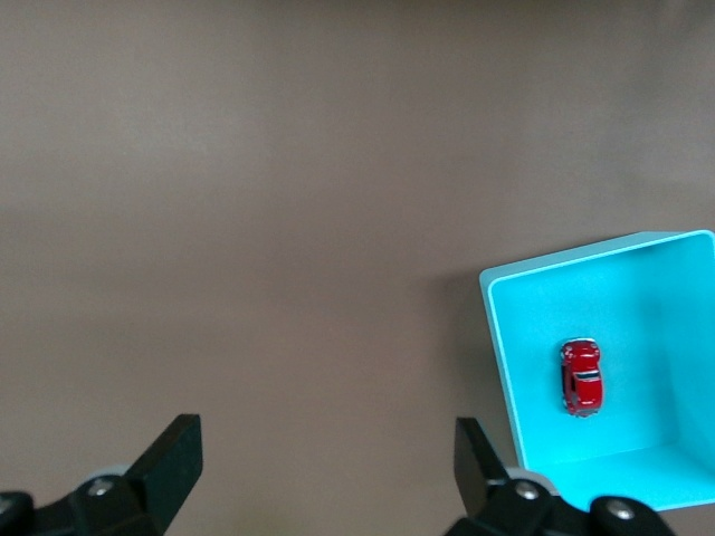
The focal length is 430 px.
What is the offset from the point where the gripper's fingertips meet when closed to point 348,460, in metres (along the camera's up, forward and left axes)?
(-0.219, 0.467, 0.007)

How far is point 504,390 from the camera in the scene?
56.5 centimetres

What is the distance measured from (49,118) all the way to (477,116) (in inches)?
21.99

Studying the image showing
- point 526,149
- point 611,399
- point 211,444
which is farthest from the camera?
point 211,444

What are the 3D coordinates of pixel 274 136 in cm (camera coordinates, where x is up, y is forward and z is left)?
(17.1, 55.3, 11.0)

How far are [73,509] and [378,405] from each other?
0.539 m

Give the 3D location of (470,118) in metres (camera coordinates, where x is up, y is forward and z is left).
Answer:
(0.188, 0.534, -0.137)

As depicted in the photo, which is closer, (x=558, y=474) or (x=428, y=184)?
(x=428, y=184)

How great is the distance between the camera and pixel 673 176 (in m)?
0.531

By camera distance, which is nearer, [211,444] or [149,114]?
[149,114]

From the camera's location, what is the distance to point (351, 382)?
0.608m

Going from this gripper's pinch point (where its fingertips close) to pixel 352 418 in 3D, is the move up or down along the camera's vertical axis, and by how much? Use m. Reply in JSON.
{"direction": "down", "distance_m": 0.152}

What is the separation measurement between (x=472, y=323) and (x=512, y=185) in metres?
0.187

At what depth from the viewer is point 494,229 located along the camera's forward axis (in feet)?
1.828

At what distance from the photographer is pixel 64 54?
552 mm

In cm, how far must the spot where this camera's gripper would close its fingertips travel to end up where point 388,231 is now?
42.0

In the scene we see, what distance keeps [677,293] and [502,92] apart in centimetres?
32.4

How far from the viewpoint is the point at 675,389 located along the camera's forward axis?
1.881 feet

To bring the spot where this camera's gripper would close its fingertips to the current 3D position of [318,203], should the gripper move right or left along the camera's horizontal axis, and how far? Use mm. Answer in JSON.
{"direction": "left", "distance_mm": 43}

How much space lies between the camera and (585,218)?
0.547 m

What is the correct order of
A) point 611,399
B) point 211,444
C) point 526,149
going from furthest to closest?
point 211,444, point 611,399, point 526,149

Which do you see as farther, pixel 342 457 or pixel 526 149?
pixel 342 457

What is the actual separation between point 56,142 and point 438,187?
511mm

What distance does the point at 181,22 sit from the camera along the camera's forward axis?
0.535m

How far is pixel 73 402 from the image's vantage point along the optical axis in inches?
25.34

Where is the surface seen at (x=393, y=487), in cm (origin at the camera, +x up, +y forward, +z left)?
(-32.1, 63.5, -5.0)

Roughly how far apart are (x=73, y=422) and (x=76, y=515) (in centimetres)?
68.9
